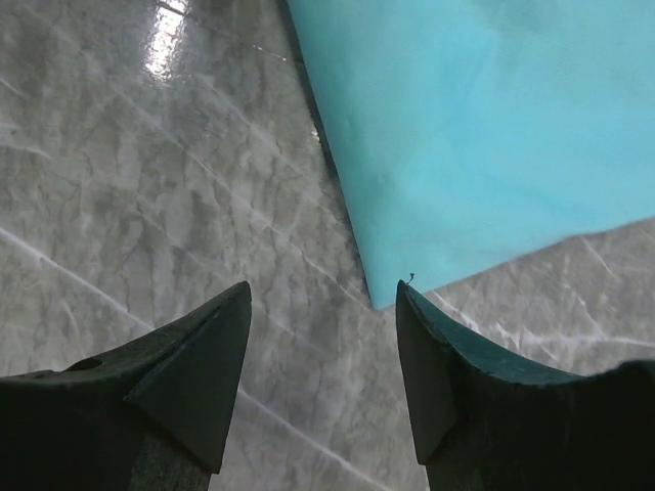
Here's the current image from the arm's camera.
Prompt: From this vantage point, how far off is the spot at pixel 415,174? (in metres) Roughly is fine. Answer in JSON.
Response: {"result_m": 0.18}

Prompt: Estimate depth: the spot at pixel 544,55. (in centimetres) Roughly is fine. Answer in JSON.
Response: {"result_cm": 19}

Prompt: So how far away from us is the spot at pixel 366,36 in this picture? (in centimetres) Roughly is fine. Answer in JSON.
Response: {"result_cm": 17}

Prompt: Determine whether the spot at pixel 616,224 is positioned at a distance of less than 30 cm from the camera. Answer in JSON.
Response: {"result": true}

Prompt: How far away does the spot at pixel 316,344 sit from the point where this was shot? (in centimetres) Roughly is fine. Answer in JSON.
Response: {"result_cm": 21}

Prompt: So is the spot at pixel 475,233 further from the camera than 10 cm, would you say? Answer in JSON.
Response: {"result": true}

